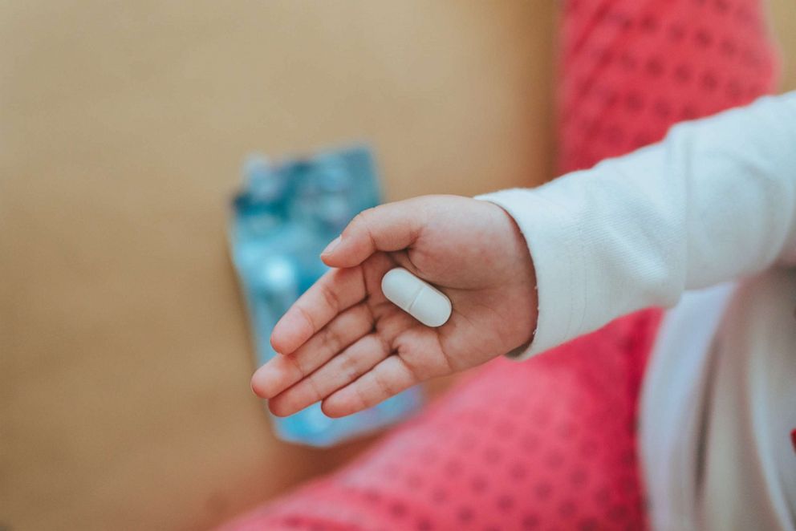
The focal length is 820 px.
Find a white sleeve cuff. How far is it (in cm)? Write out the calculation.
Position in the image: (550, 265)
Opposite edges: (534, 188), (564, 341)
Apparent size = √((564 − 534)² + (341 − 188)²) = 156 px
True size ≈ 4.6 cm
Distance from the camera = focal length × true size / apparent size = 820 × 4.6 / 156 = 24.2 cm
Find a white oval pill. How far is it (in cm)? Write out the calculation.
Position in the image: (416, 297)
Opposite edges: (384, 276), (448, 318)
Apparent size = √((448 − 384)² + (318 − 276)²) = 77 px
True size ≈ 2.2 cm
Distance from the camera = focal length × true size / apparent size = 820 × 2.2 / 77 = 23.4 cm
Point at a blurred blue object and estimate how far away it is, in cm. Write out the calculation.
Position in the image: (294, 261)
Opposite edges: (290, 160), (326, 444)
Apparent size = √((326 − 290)² + (444 − 160)²) = 286 px
True size ≈ 13.7 cm
Distance from the camera = focal length × true size / apparent size = 820 × 13.7 / 286 = 39.3 cm
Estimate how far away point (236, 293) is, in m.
0.387
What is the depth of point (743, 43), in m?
0.338
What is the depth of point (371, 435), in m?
0.411
